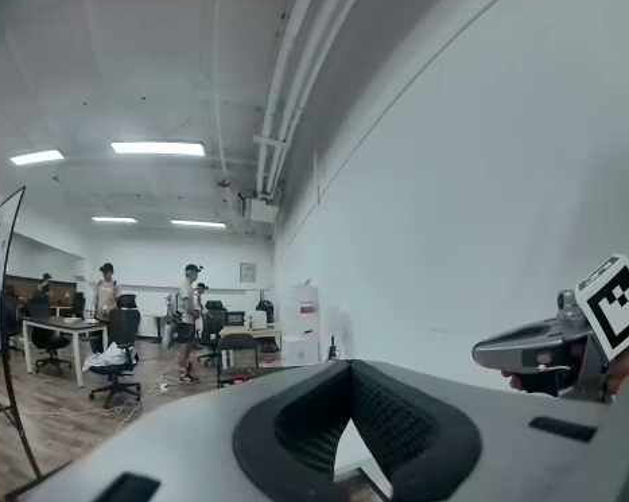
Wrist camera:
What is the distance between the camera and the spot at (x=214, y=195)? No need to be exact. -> about 4.4 meters
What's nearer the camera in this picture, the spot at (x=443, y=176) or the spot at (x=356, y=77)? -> the spot at (x=443, y=176)
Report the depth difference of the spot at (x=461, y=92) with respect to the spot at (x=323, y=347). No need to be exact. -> about -1.1 meters
